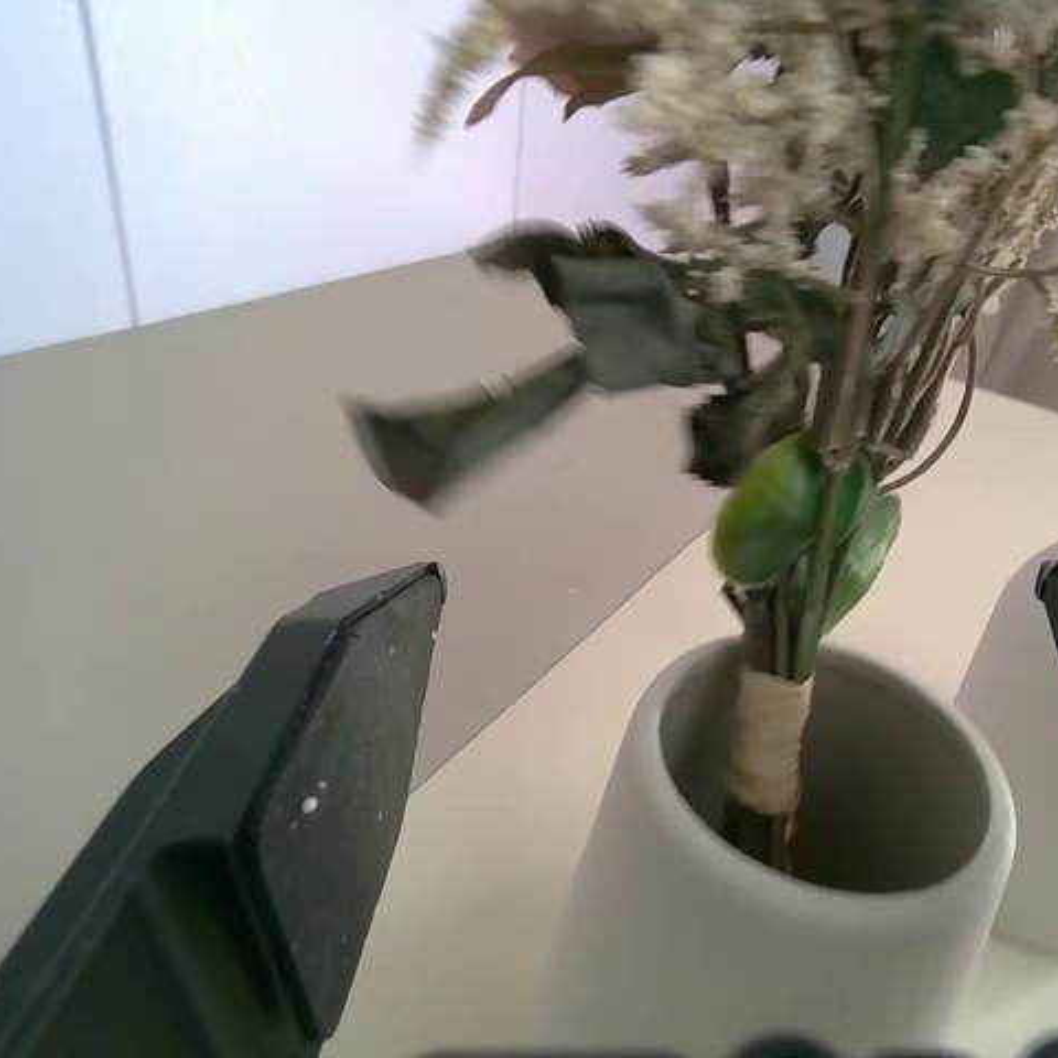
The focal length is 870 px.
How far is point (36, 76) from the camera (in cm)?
45.8
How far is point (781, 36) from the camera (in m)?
0.077
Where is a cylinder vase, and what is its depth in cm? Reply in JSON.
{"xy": [776, 882], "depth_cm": 11.4}
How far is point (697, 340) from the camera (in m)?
0.130
